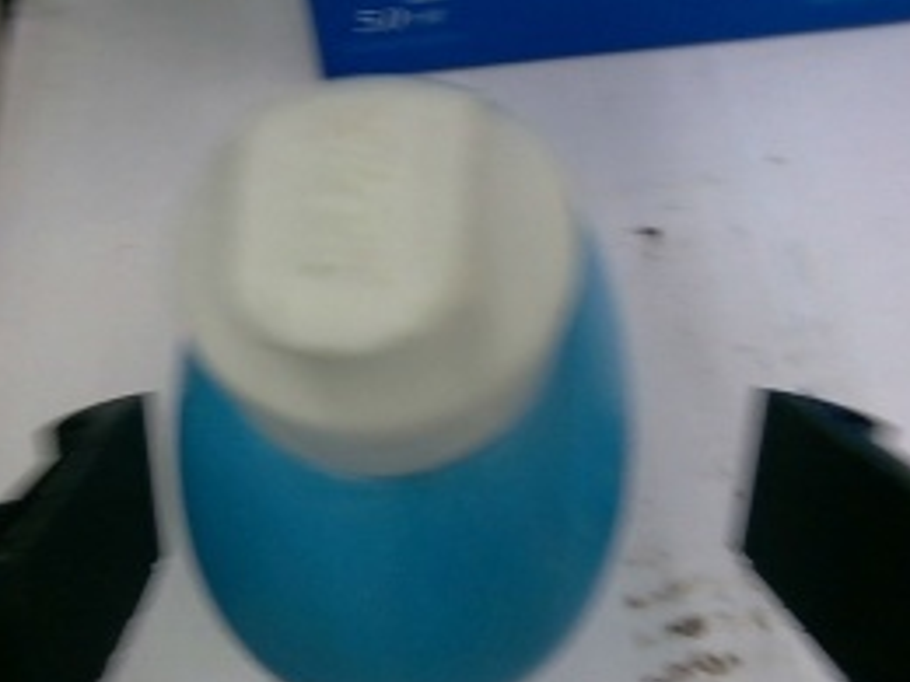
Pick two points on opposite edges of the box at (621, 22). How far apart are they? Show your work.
Real size ≈ 22.0 cm
Edges: (316, 22), (883, 22)
Size in pixels = 883 − 316 = 567 px
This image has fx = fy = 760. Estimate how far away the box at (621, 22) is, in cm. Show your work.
Distance = focal length × real size / size in pixels = 760 × 22.0 / 567 = 29.5 cm
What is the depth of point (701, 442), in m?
0.240
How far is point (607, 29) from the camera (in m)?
0.290
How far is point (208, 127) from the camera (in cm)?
31.0
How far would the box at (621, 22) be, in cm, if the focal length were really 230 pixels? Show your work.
Distance = focal length × real size / size in pixels = 230 × 22.0 / 567 = 8.9 cm
